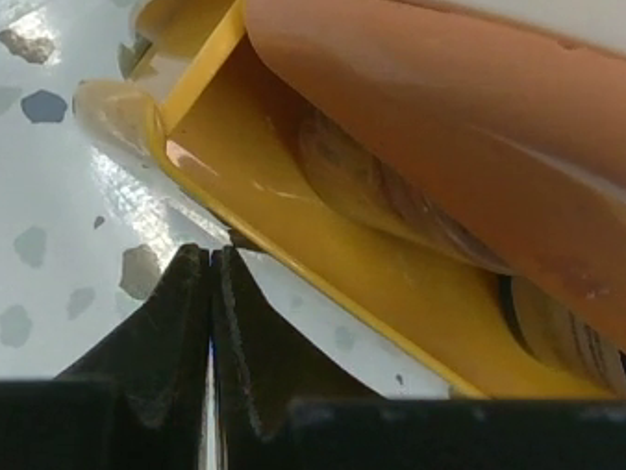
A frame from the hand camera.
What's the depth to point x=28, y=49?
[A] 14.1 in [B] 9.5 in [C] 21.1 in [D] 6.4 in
[B] 9.5 in
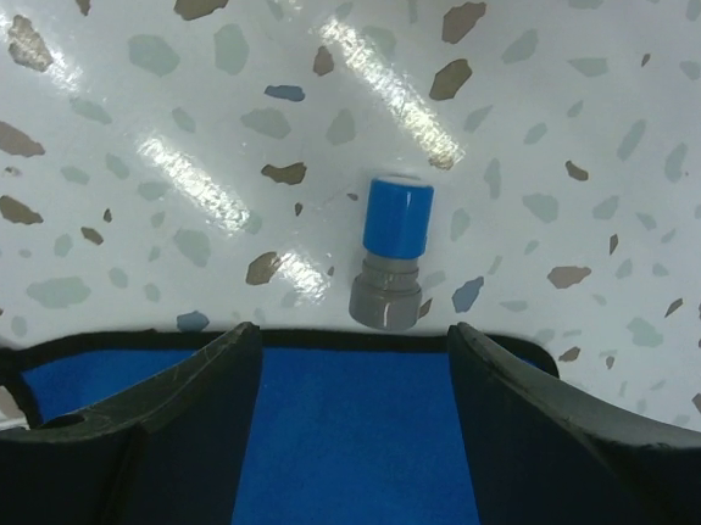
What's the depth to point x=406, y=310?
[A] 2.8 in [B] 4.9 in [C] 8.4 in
[C] 8.4 in
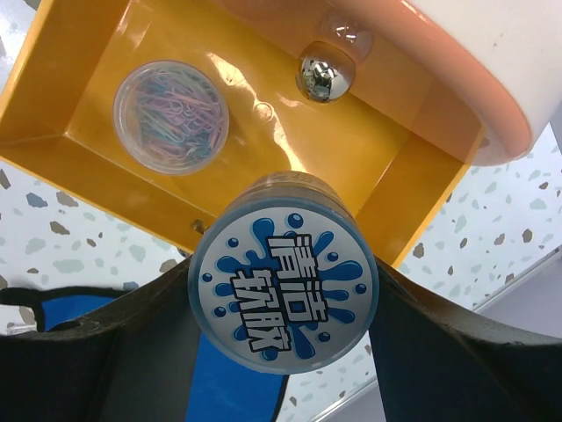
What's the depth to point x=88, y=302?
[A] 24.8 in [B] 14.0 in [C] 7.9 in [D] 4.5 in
[B] 14.0 in
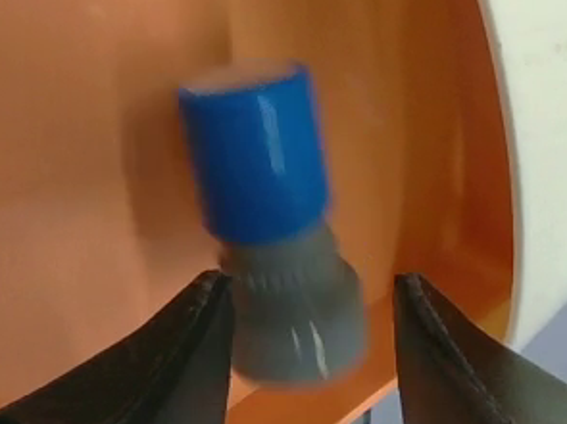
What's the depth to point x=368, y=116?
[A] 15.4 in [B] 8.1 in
[B] 8.1 in
